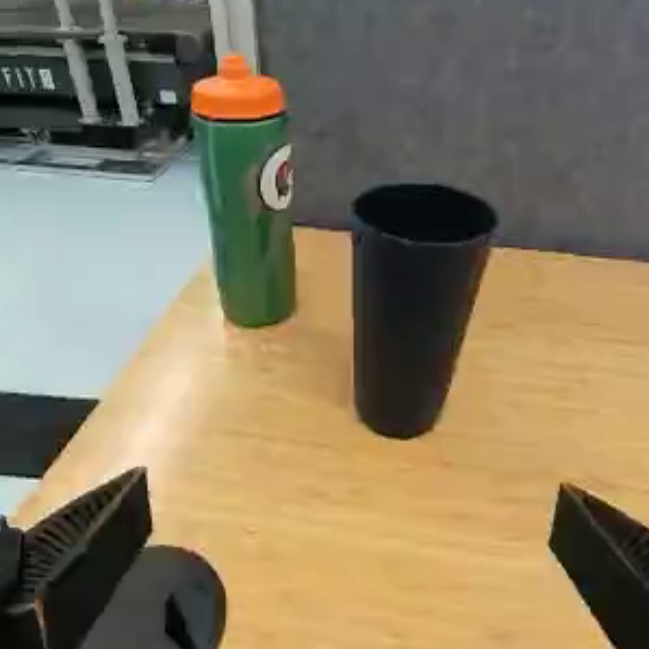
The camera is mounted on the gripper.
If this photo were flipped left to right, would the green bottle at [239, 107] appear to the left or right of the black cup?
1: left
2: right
2
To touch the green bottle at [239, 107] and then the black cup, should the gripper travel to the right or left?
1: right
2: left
1
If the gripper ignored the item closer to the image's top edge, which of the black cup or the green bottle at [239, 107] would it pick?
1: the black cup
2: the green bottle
1
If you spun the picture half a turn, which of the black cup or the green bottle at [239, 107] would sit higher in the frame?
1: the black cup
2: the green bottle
1
